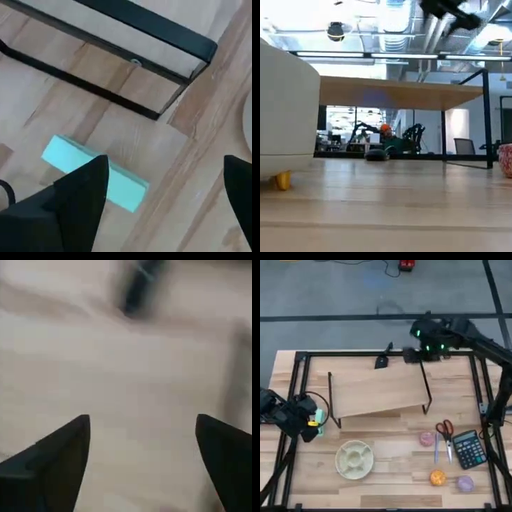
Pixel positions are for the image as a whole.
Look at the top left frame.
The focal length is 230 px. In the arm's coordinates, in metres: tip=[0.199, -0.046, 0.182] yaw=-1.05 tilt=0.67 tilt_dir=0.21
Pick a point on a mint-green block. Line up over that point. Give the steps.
Mint-green block: pixel (125, 189)
Spot straight below the gripper: (129, 180)
Offset right in the image ≈ -0.003 m
Offset up in the image ≈ -0.009 m
Image right, in the arm's axes = (cos(yaw), sin(yaw)) = (cos(-1.05), sin(-1.05)) = (0.498, -0.867)
Image up, in the arm's axes = (-sin(yaw), cos(yaw)) = (0.867, 0.498)
Move = offset right × image right + offset up × image up = -0.003 × (0.498, -0.867) + (-0.009) × (0.867, 0.498) = (-0.009, -0.002) m
Target = tip + move = (0.199, -0.046) + (-0.009, -0.002) = (0.190, -0.048) m
Distance to move = √((-0.009)² + (-0.002)²) = 0.009 m
Lined up before moving (within 0.02 m)? 0.009 < 0.02, so yes
